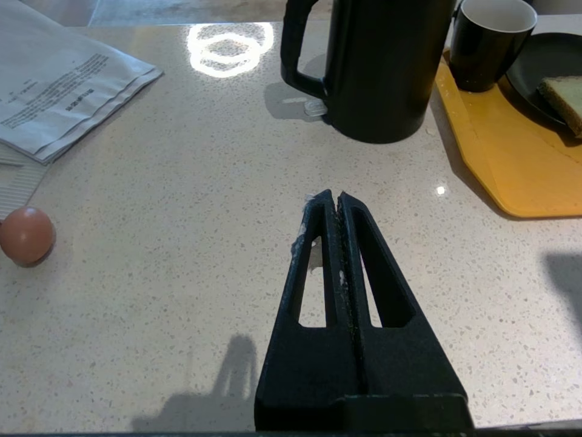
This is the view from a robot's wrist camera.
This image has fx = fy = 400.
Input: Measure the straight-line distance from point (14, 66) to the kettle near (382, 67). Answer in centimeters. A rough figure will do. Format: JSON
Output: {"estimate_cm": 51}
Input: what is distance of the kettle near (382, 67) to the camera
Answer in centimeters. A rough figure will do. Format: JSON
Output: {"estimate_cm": 42}
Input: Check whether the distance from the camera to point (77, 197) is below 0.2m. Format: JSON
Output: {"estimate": false}
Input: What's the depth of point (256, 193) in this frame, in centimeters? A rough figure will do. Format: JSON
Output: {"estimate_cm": 45}
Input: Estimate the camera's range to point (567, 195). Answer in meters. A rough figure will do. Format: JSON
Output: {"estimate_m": 0.45}
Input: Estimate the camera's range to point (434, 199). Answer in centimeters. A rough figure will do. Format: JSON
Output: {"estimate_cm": 45}
